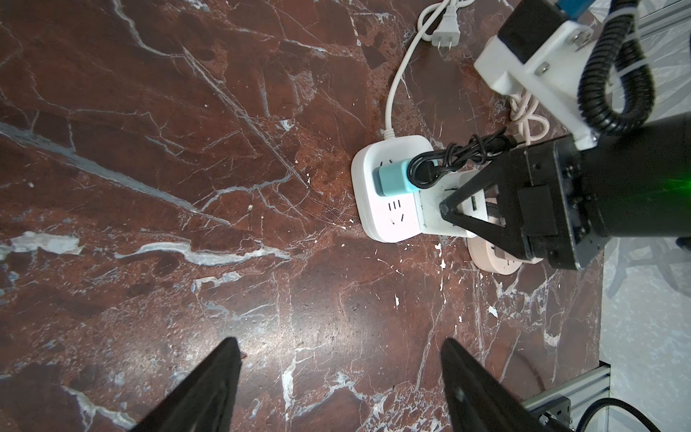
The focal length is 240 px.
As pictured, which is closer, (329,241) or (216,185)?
(216,185)

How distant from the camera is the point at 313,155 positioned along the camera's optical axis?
240mm

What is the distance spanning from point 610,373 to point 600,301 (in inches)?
6.77

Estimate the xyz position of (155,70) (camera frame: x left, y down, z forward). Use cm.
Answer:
(14.3, -10.3, 18.3)

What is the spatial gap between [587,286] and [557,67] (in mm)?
586

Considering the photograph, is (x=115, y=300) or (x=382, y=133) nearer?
(x=115, y=300)

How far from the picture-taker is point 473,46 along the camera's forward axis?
341mm

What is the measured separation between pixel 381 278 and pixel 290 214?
12.6 cm

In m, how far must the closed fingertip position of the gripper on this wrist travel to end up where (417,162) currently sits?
0.149

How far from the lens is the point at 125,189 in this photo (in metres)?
0.177

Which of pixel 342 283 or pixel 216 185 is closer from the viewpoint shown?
pixel 216 185

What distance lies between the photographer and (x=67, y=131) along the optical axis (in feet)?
0.534

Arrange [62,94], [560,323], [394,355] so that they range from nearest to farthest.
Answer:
[62,94], [394,355], [560,323]

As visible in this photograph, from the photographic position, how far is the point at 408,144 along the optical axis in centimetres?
25.5

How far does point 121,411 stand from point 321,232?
0.641 feet

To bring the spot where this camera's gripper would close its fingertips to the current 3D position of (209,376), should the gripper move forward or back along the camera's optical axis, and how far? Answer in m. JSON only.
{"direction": "back", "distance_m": 0.022}

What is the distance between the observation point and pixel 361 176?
0.784 feet

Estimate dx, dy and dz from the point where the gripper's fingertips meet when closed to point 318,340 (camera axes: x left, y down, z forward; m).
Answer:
(0.025, 0.067, 0.151)

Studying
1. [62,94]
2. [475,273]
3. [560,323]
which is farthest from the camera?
[560,323]

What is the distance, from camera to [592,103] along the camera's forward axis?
4.76 inches

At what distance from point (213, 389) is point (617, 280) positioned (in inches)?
33.19

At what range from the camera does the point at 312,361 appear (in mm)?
242

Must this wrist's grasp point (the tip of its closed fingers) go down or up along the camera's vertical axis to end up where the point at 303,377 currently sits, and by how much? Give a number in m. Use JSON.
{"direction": "down", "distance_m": 0.098}

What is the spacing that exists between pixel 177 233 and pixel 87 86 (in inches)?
4.33

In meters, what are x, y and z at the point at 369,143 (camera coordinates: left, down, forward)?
(-0.028, -0.074, 0.268)

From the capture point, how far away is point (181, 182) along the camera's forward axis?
19.2 cm

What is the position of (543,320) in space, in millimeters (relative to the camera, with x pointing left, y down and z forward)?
(-361, 177, 437)
